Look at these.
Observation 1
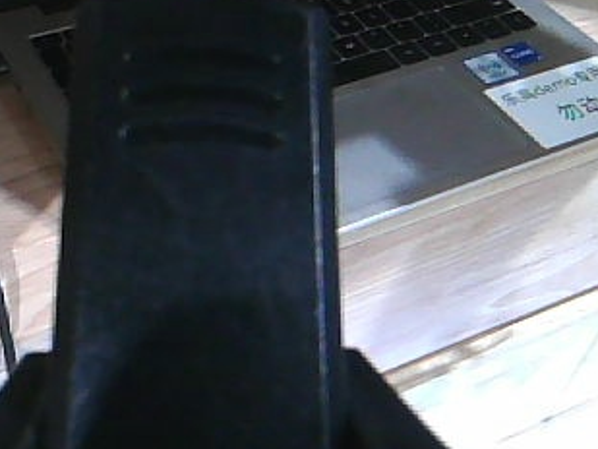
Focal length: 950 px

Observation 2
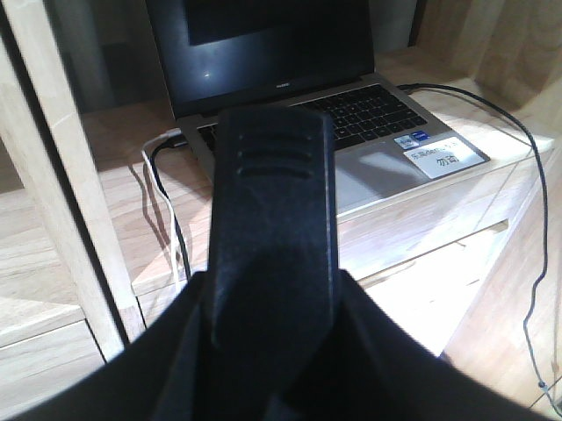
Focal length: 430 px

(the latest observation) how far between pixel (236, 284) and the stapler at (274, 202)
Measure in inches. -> Just about 0.8 inches.
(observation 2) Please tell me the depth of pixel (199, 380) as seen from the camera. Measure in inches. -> It's about 3.6 inches away.
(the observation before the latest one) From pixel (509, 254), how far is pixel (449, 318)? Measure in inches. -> About 2.0 inches, straight-line.
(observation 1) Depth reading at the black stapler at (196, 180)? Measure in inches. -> Around 4.1 inches.
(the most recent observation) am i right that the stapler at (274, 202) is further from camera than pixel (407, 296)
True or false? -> False
